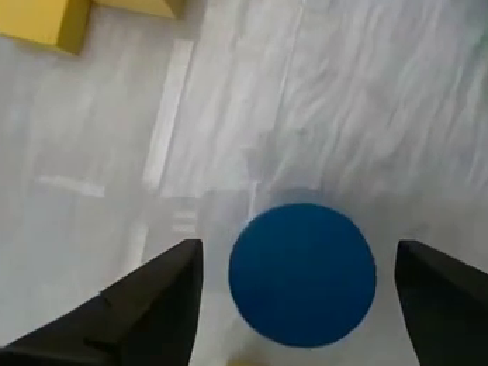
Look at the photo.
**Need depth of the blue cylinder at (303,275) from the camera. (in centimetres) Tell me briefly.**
The blue cylinder at (303,275) has a depth from the camera of 9.1cm.

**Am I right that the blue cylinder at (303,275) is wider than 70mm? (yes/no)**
no

